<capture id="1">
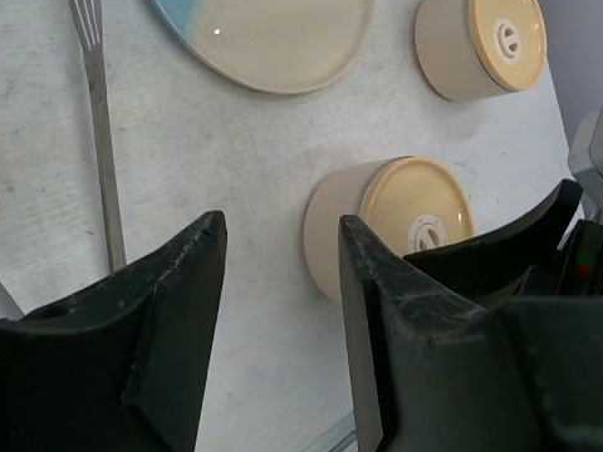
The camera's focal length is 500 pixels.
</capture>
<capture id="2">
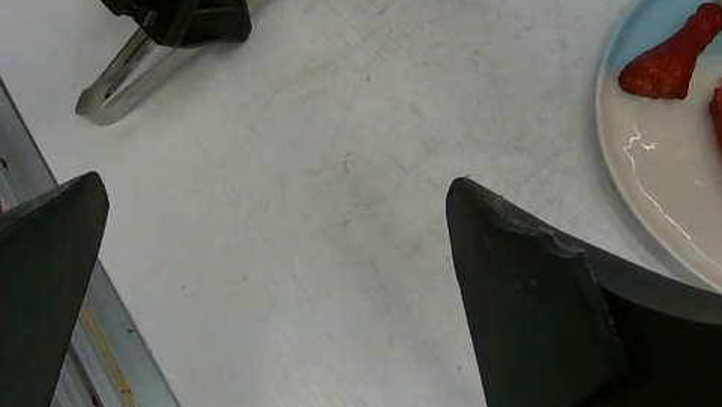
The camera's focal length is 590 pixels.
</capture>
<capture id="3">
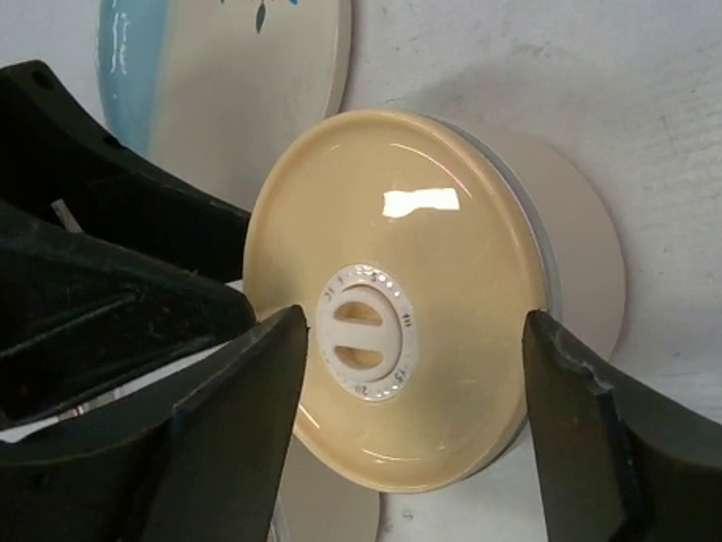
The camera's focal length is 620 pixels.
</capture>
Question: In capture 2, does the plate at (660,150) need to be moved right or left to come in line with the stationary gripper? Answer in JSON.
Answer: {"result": "left"}

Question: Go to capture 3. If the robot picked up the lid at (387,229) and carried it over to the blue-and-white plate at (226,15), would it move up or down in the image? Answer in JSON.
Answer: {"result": "up"}

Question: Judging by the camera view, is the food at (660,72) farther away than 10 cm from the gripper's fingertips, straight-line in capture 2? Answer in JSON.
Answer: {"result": true}

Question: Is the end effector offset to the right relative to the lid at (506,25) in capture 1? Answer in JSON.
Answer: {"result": false}

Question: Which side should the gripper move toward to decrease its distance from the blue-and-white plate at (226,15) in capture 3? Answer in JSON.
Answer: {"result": "left"}

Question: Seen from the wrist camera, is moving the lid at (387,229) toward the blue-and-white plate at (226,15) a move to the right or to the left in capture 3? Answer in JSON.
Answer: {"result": "left"}

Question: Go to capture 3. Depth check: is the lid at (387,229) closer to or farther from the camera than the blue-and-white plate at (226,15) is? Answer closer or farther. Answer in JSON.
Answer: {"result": "closer"}

